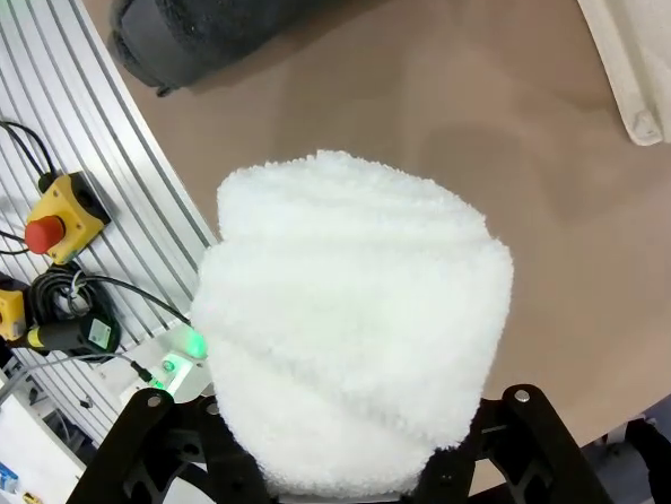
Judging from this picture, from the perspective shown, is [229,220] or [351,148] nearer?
[229,220]

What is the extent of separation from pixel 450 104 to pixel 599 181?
0.13 meters

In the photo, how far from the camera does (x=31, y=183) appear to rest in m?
0.42

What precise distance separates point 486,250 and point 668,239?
0.32 metres

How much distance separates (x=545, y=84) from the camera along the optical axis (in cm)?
23.9

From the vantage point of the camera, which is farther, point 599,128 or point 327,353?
point 599,128

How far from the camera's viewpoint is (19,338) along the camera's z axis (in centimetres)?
48.3

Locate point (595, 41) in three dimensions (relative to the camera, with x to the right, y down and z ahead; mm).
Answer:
(183, -149, 220)

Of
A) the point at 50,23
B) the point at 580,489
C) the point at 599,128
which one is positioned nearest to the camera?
the point at 580,489

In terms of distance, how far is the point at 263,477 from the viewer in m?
0.09

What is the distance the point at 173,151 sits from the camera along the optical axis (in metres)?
0.27

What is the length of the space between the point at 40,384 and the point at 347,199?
732 mm

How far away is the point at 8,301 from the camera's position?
0.44 meters

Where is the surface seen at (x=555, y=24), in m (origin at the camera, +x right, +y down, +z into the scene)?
(0.151, -0.157, 0.223)

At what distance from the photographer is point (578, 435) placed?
1.153ft

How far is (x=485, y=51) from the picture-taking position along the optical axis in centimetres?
23.5

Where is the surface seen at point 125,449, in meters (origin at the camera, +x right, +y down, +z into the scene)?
(-0.052, 0.049, 0.084)

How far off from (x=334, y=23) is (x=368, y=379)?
23.3 centimetres

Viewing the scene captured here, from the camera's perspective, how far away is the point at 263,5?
0.18m

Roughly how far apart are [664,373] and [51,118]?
2.516ft

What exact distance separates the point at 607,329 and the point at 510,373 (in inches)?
3.91

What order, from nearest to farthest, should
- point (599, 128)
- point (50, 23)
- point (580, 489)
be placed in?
point (580, 489) < point (599, 128) < point (50, 23)

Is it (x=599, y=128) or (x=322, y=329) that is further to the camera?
(x=599, y=128)
